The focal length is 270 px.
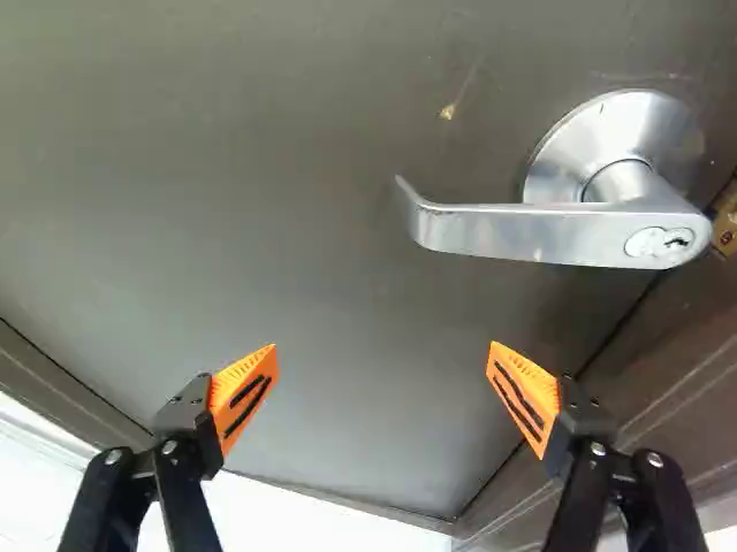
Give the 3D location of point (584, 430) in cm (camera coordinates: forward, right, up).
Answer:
(10.8, 8.2, -5.7)

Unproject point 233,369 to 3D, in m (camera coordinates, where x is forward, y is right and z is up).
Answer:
(0.148, -0.078, -0.044)

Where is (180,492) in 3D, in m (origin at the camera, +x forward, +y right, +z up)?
(0.090, -0.065, -0.068)

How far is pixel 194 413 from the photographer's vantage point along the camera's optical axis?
4.58 inches

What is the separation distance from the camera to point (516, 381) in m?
0.14

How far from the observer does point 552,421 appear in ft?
0.38

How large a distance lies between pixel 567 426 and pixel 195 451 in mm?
150

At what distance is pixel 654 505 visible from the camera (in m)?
0.08

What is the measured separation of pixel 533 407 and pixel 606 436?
28mm

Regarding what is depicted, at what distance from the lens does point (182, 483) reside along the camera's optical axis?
9.3cm

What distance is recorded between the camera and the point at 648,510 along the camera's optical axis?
0.288ft

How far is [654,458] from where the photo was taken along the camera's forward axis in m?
0.10

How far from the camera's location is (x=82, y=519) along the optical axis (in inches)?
3.16

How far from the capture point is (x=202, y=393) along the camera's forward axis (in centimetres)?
12.6

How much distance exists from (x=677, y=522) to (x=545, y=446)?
0.149 ft
